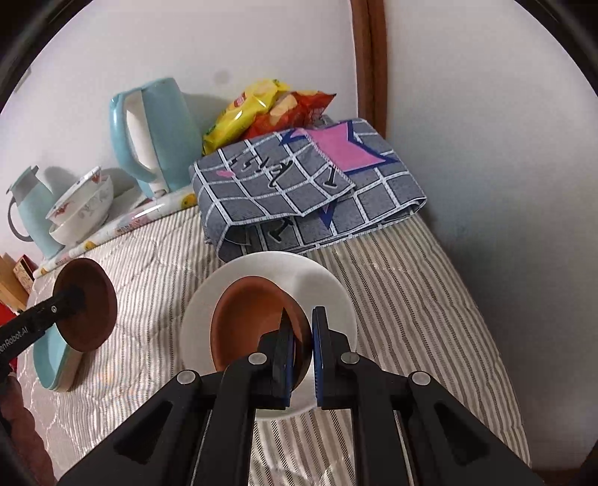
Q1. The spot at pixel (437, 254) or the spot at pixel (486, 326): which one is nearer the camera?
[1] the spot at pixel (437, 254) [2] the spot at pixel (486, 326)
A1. [2]

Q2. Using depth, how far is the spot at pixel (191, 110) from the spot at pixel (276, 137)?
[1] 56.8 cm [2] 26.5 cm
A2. [2]

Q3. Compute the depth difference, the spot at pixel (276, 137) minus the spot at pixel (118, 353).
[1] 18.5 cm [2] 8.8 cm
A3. [2]

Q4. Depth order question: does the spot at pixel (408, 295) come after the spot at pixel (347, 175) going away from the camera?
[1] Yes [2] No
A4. [2]

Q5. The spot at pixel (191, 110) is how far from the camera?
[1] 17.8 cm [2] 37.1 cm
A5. [2]

